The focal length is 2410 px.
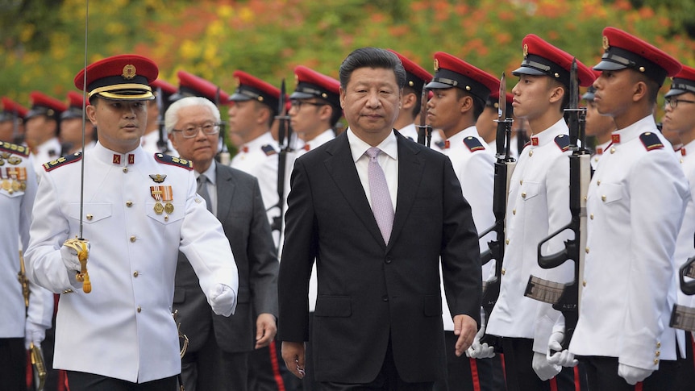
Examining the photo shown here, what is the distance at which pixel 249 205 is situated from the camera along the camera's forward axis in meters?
14.3

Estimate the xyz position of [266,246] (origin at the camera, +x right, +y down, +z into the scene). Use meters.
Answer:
(-0.48, 0.30, 14.17)

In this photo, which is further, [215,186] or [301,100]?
[301,100]

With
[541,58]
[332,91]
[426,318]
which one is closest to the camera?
[426,318]

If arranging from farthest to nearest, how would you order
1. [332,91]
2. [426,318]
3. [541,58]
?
[332,91]
[541,58]
[426,318]

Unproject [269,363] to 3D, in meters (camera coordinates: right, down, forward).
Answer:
(-0.57, 1.23, 17.53)

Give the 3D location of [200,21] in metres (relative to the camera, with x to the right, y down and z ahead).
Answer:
(-2.13, -2.52, 34.87)

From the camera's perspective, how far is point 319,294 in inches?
409

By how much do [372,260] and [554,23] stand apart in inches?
728

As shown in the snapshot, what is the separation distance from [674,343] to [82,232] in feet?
9.16

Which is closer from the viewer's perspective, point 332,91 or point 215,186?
point 215,186

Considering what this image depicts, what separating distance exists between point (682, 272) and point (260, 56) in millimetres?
17910

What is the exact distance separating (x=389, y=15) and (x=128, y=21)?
10441 mm

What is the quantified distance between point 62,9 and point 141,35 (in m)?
4.79

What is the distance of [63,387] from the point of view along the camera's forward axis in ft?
54.0

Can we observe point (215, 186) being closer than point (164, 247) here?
No

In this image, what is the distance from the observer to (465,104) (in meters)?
15.4

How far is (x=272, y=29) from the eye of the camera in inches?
1227

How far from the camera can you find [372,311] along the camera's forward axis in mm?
10148

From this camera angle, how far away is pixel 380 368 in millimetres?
10062

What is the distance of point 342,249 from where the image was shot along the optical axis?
10305mm

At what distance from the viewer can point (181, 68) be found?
31531 mm

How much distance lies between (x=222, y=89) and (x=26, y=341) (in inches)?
583
